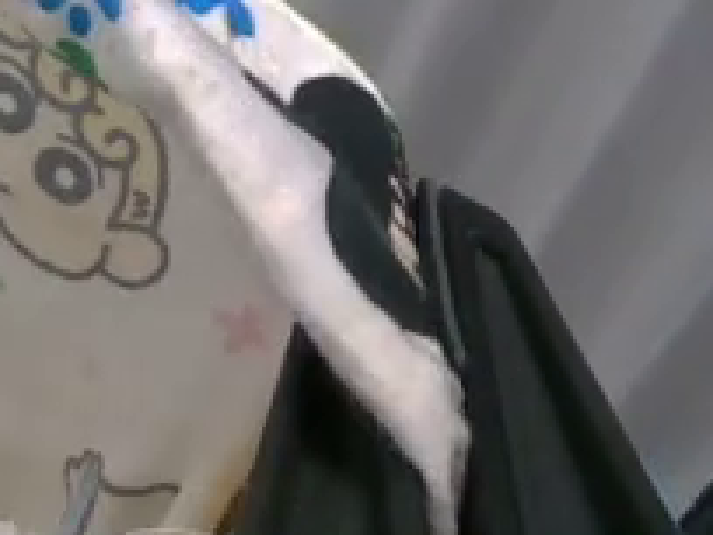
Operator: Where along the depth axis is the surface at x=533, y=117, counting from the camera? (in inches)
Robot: Approximately 53.9 inches
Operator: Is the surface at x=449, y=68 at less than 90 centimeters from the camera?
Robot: Nope
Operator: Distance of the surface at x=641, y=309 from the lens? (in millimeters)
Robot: Approximately 1407 millimeters
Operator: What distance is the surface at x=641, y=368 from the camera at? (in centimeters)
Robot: Approximately 143.1 centimeters
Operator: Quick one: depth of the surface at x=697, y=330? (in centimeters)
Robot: Approximately 138.0 centimeters
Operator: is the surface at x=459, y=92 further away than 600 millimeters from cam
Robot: Yep
